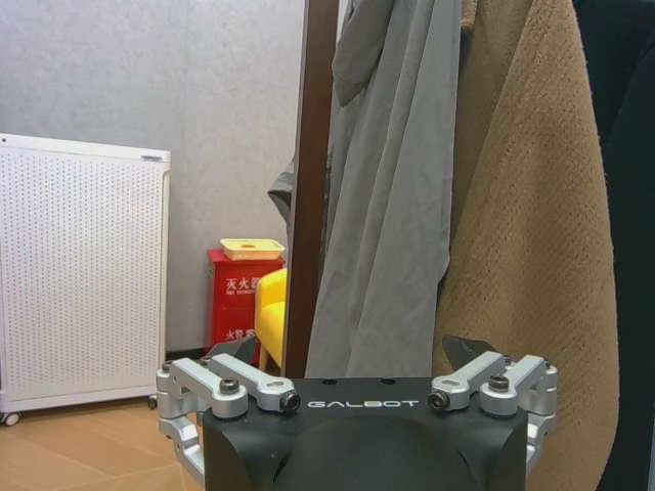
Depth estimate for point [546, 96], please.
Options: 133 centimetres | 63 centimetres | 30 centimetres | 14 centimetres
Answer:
30 centimetres
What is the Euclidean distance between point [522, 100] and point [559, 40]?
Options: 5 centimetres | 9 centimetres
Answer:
5 centimetres
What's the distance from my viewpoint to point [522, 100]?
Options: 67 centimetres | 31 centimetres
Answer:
31 centimetres
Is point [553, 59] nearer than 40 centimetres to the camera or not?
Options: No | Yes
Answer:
Yes
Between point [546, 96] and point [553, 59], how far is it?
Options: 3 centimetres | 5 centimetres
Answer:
3 centimetres
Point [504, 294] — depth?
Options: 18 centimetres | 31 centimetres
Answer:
31 centimetres
